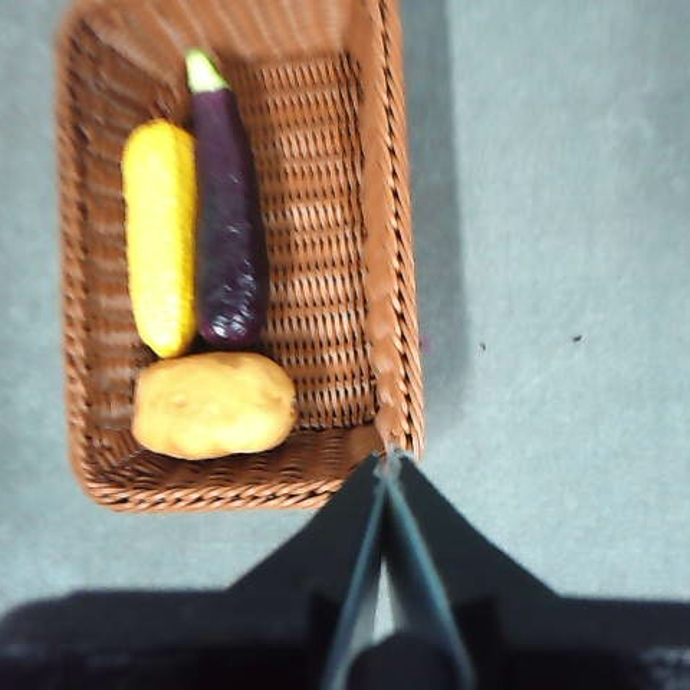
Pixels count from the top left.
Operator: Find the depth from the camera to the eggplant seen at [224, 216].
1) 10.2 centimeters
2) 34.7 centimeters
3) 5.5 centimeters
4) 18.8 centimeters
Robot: 2
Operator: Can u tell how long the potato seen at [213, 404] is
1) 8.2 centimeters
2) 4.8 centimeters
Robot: 1
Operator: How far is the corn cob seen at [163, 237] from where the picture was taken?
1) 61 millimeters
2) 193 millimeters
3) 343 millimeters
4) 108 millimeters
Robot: 3
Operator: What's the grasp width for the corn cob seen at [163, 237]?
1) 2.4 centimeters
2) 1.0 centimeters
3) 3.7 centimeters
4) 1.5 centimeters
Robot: 3
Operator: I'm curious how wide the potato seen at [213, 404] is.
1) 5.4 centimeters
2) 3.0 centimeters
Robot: 1
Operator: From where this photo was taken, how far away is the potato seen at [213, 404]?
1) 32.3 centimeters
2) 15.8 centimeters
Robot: 1
